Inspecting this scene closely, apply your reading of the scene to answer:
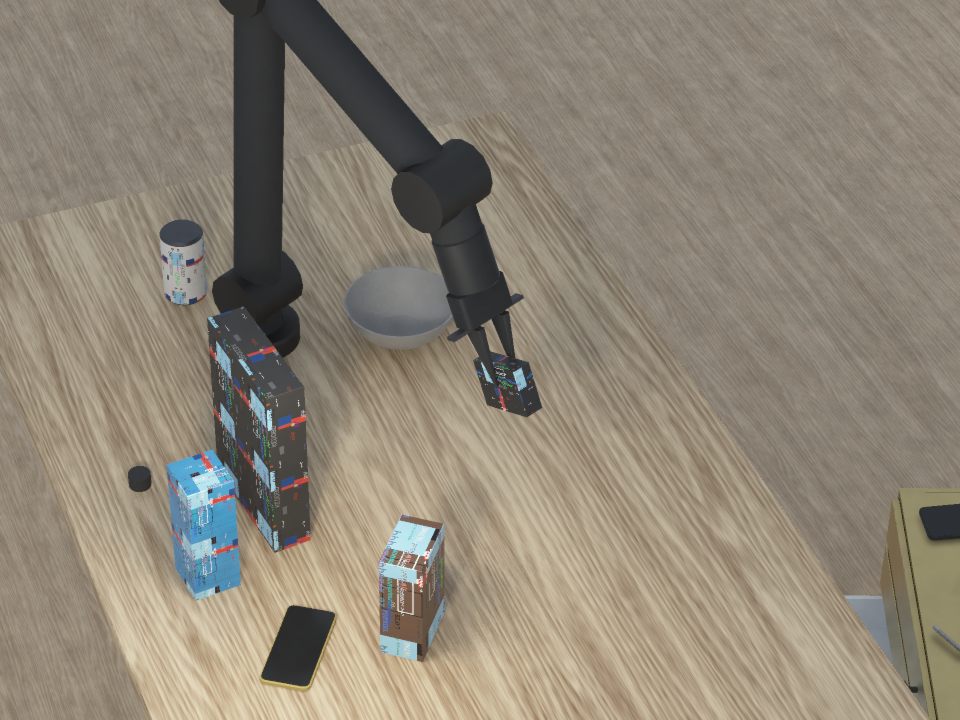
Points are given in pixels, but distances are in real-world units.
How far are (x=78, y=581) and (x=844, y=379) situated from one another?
62.69 inches

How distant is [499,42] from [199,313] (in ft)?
7.860

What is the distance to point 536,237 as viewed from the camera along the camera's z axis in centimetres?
437.9

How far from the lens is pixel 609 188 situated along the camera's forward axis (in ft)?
19.829

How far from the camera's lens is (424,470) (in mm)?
3961

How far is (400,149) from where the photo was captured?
143.93 inches

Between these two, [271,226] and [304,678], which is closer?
[304,678]

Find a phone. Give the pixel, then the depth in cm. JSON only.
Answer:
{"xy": [298, 648], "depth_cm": 368.0}

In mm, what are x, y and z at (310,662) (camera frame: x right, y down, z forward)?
(-225, 402, 3661)

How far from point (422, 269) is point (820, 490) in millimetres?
1379

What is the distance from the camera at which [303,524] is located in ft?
12.542

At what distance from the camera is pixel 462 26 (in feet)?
21.408

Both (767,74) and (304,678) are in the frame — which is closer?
(304,678)

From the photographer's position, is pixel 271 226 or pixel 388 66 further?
pixel 388 66

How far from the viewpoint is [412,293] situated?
4231mm

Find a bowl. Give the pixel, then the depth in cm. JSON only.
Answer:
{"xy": [398, 306], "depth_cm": 423.0}

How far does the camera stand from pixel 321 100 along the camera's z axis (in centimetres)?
628.8

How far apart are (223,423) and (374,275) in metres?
0.464

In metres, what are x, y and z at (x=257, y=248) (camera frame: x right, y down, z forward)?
(-0.324, -0.163, 4.017)
